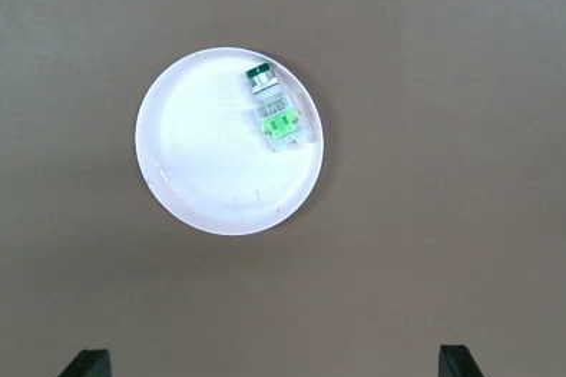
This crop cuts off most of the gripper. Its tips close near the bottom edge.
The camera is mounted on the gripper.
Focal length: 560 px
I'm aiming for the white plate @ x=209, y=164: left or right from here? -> Left.
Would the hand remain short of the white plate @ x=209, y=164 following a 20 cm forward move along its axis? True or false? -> True.
